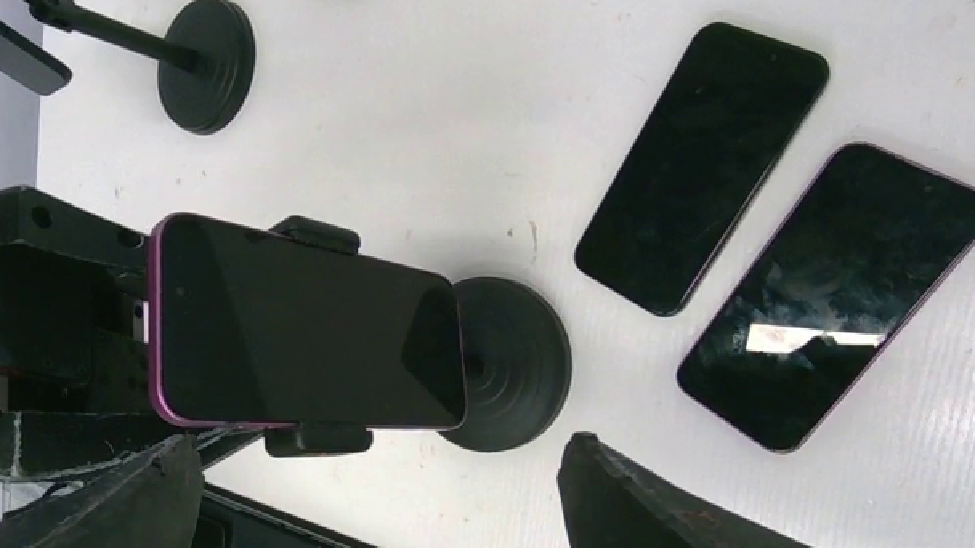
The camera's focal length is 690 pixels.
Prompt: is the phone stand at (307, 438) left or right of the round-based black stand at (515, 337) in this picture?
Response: left

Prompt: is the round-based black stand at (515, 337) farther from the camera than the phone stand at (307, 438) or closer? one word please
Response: farther

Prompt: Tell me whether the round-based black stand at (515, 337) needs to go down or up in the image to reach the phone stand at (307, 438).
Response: down

